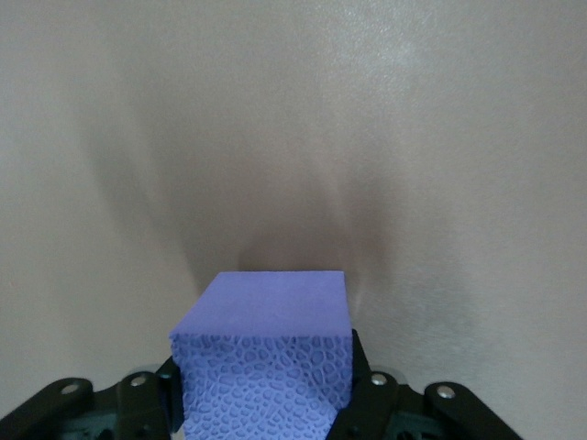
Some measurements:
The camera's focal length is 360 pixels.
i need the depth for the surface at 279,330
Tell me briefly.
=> Depth: 4.6 inches.
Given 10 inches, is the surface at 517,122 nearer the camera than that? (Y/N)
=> Y.
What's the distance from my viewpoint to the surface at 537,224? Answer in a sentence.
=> It's roughly 5.9 inches from the lens.
